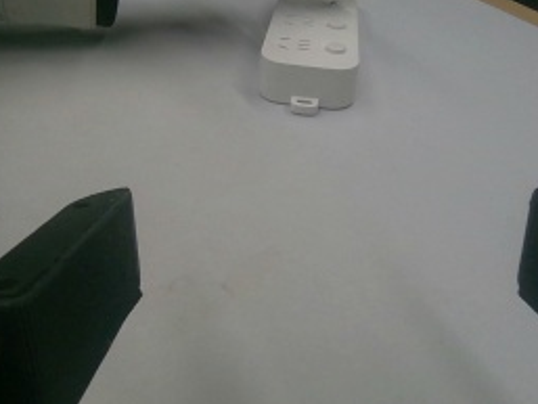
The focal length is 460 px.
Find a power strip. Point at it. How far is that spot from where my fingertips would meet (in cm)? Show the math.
Where the fingertips would meet: pixel (315, 206), depth ≈ 11.2 cm
Power strip: pixel (308, 61), depth ≈ 29.6 cm
Ahead = object depth − fingertip depth = 29.6 − 11.2 = 18.4 cm
Right of the fingertips ≈ 1.0 cm
Down from the fingertips ≈ -8.3 cm
Total distance = √(ahead² + right² + down²) = √(18.4² + 1.0² + (-8.3)²) = 20.2 cm
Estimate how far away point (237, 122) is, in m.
0.291
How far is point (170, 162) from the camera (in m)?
0.256
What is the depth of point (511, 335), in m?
0.191
